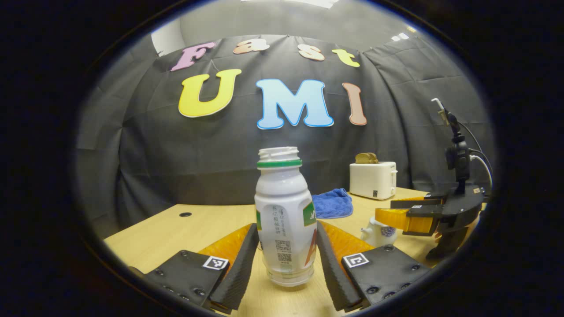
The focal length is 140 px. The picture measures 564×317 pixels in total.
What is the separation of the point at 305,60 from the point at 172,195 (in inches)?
45.95

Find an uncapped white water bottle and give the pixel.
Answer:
(284, 215)

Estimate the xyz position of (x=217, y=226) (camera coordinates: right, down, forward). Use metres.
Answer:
(-0.204, 0.232, 0.365)

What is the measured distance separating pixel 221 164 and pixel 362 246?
1.944 feet

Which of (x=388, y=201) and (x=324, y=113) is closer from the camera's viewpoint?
(x=388, y=201)

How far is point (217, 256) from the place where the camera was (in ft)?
0.23

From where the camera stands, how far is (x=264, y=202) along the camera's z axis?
97 mm

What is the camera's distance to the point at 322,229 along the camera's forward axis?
11.2cm

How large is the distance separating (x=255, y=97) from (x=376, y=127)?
29.01 inches

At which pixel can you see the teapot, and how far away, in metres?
(380, 232), 0.170 metres

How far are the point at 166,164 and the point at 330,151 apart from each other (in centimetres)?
81.0

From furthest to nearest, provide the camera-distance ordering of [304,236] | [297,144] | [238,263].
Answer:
[297,144], [304,236], [238,263]

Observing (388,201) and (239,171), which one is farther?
(239,171)

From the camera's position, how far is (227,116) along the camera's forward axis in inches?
22.95

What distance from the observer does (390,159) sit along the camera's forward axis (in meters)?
0.69

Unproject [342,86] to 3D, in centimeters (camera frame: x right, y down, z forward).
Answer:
(36.6, -52.2, 69.0)

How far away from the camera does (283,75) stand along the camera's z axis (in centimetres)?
64.2

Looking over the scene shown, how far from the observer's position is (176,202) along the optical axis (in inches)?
20.79

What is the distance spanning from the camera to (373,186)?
471 millimetres
